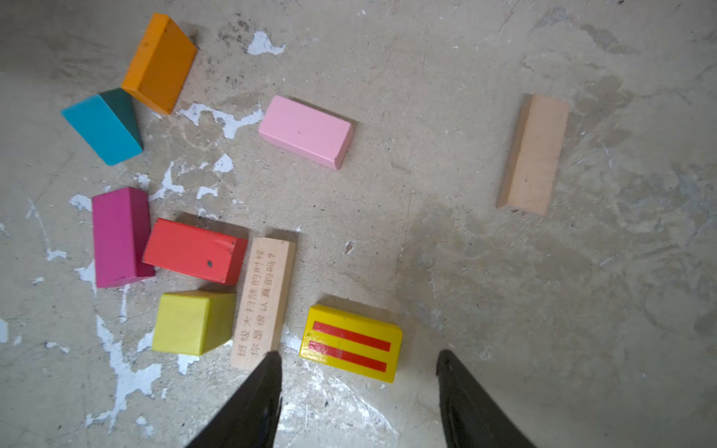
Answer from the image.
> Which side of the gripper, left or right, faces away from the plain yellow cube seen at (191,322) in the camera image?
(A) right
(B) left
A
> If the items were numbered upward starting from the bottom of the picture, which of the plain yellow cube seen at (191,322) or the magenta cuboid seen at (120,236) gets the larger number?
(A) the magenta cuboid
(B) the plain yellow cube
A
